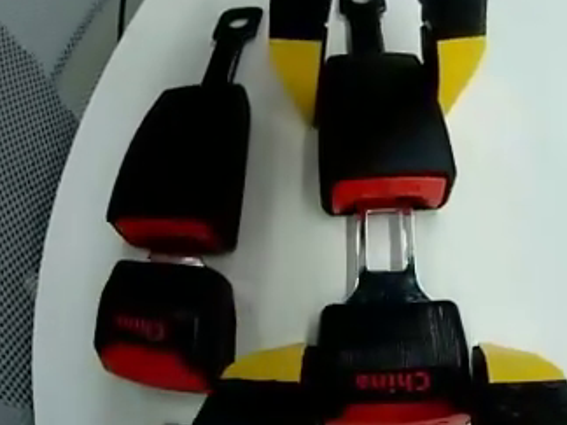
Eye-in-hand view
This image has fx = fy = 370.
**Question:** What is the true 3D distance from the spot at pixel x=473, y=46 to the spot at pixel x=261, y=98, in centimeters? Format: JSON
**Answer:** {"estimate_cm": 10.8}

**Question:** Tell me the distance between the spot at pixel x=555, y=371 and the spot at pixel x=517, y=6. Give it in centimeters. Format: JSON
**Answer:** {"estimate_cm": 25.8}

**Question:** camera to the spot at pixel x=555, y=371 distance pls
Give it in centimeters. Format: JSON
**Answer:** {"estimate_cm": 7.3}

